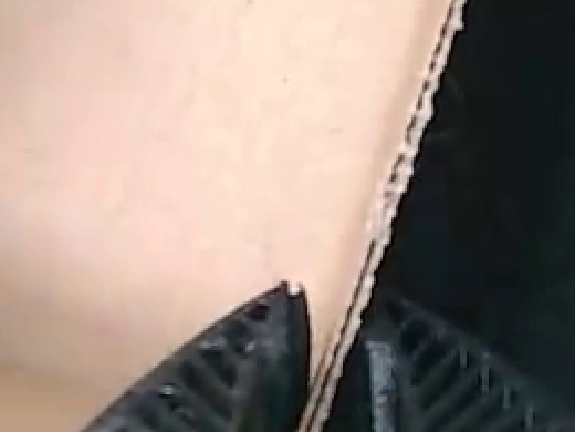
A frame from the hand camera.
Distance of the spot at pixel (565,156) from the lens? around 156 millimeters
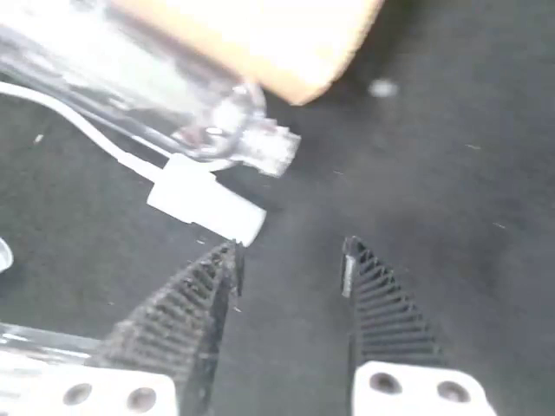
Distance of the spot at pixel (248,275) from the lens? around 172 millimeters
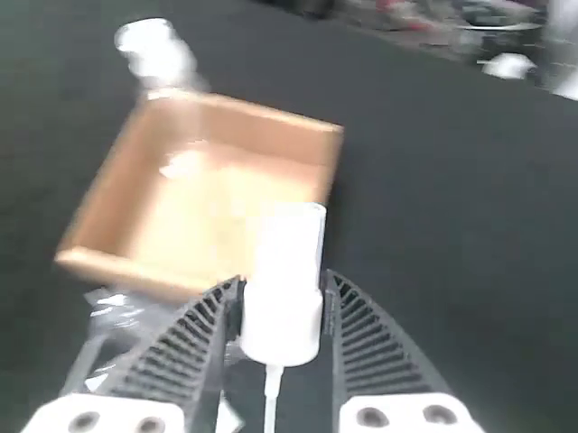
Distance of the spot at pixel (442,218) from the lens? around 333 millimeters
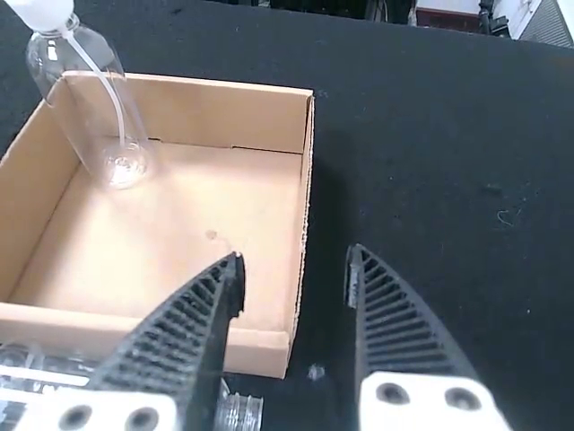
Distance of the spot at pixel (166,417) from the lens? around 74 millimeters
